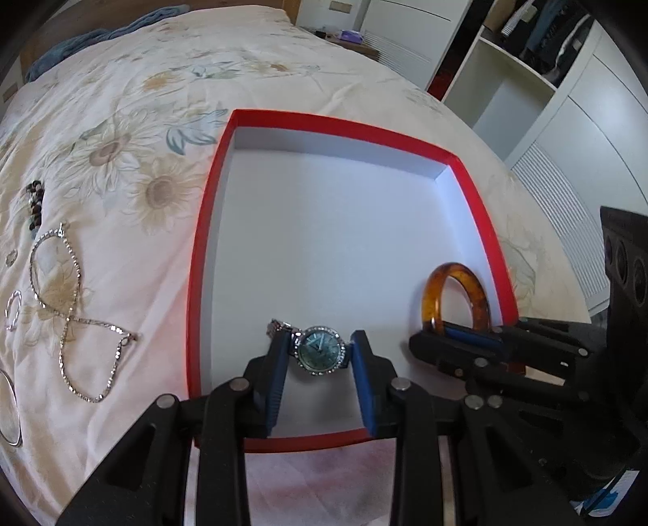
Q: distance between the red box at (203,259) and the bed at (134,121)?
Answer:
22.9 centimeters or so.
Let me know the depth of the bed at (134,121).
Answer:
The depth is 17.9 centimeters.
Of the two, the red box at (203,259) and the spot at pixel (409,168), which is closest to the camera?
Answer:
That's the red box at (203,259).
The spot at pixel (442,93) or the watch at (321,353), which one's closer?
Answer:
The watch at (321,353) is nearer the lens.
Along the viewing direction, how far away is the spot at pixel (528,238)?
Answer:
Close to 21.9 centimeters.
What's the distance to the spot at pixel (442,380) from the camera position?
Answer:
14.0 centimeters.
